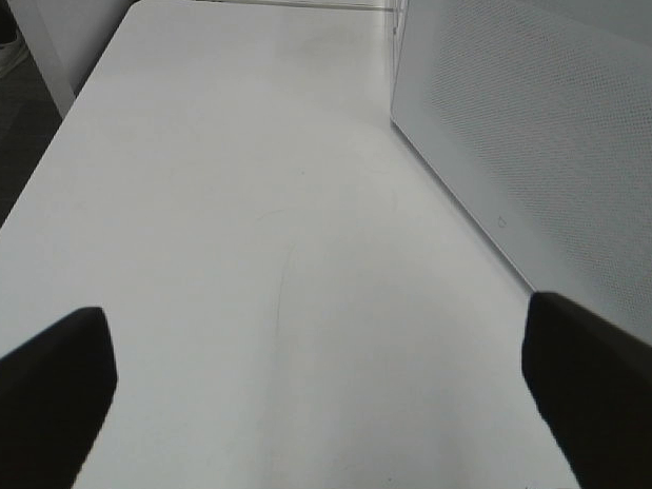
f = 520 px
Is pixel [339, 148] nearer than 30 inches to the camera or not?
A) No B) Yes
B) Yes
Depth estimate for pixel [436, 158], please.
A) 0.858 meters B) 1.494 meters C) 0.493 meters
C) 0.493 meters
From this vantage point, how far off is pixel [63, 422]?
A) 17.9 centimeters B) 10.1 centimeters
B) 10.1 centimeters
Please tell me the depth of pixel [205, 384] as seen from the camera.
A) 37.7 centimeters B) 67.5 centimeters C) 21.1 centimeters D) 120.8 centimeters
A) 37.7 centimeters
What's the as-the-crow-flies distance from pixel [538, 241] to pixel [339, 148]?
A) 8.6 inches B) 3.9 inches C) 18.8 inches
A) 8.6 inches
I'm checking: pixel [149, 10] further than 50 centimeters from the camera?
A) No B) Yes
B) Yes
